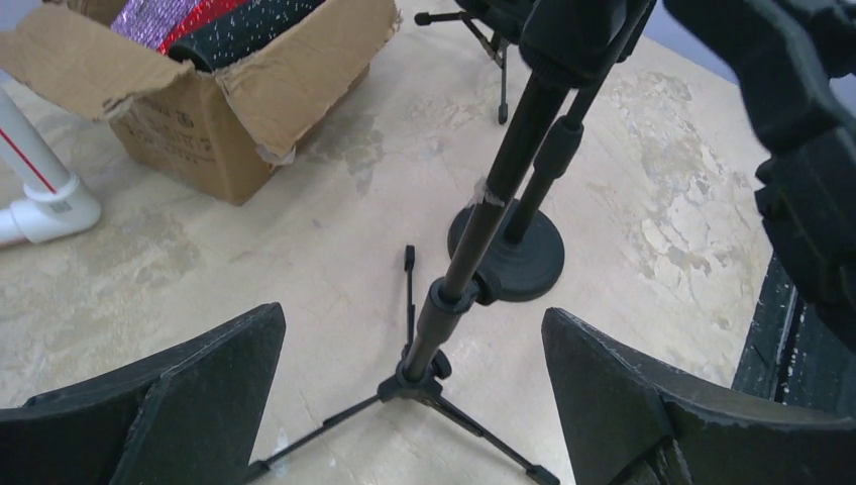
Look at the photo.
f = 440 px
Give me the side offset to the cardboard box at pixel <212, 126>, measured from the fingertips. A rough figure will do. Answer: Left by 15 cm.
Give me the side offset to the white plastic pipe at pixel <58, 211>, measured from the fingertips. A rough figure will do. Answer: Left by 27 cm.
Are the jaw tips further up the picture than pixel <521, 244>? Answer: No.
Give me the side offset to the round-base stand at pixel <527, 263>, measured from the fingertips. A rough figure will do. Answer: Right by 9 cm.
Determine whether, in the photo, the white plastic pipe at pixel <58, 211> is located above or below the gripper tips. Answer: Above.
